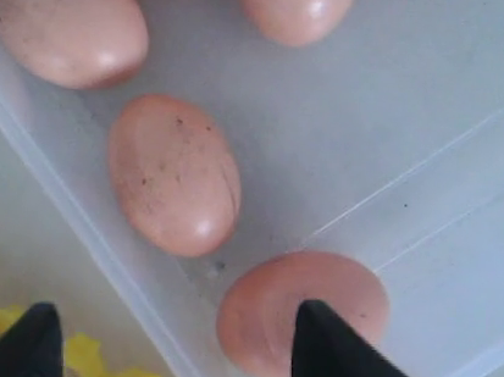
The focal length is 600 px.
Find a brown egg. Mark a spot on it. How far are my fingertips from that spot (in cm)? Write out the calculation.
Where the fingertips would meet: at (178, 344), depth ≈ 12.0 cm
Brown egg: at (258, 316), depth ≈ 19.6 cm
Ahead = object depth − fingertip depth = 19.6 − 12.0 = 7.6 cm
Right of the fingertips ≈ 2.6 cm
Down from the fingertips ≈ 1.1 cm
Total distance = √(ahead² + right² + down²) = √(7.6² + 2.6² + 1.1²) = 8.1 cm
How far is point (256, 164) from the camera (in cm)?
23.4
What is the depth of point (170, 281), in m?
0.23
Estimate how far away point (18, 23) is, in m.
0.19
